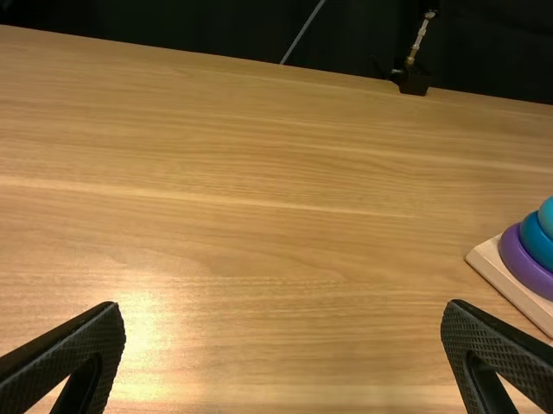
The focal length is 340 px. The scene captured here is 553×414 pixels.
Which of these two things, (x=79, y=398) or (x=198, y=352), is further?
(x=198, y=352)

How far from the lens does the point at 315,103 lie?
0.486m

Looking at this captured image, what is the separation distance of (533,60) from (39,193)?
34.64 inches

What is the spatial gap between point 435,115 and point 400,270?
13.51 inches

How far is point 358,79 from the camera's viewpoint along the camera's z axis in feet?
1.902

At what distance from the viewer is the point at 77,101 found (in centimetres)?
39.3

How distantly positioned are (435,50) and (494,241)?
1.772 feet

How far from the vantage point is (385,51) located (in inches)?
25.86

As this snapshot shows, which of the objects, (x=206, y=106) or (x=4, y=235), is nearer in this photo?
(x=4, y=235)

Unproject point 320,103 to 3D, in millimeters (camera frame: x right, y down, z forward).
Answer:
(60, -148, 488)

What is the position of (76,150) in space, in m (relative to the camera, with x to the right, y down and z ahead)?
(-0.199, -0.054, 0.328)

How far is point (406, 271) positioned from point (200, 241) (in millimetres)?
171

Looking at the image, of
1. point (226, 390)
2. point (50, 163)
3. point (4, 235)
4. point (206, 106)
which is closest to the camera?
point (226, 390)

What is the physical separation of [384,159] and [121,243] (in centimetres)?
30.0

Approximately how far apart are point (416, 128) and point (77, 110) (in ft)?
1.422

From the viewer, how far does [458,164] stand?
0.423 meters

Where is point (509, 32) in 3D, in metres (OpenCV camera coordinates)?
(0.452, -0.341, 0.658)

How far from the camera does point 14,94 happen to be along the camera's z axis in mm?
383

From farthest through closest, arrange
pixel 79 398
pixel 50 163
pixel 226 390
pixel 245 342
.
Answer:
1. pixel 50 163
2. pixel 245 342
3. pixel 226 390
4. pixel 79 398

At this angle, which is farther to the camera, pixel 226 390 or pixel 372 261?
pixel 372 261

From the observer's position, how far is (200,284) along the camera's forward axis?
0.241 m

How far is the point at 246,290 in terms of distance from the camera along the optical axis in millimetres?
243

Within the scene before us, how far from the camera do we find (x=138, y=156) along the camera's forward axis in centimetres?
33.5
